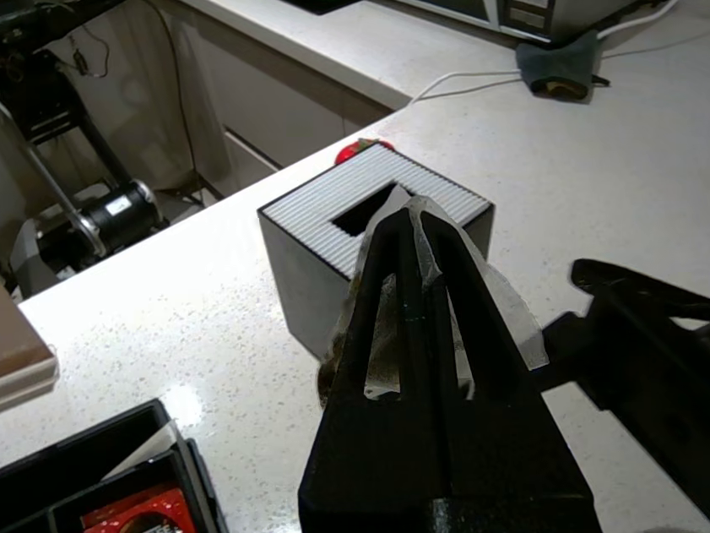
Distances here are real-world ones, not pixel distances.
line length pixel 132,150 to pixel 589,219 - 60.4 in
greater camera distance (pixel 388,442, pixel 95,104) - pixel 95,104
pixel 487,86 depth estimate - 32.3 in
distance from pixel 487,86 to pixel 444,188 - 18.3 in
depth of pixel 589,219 - 23.9 in
pixel 132,150 depth - 69.2 in
depth to pixel 127,189 - 53.3 in
pixel 444,188 camera range - 16.7 in
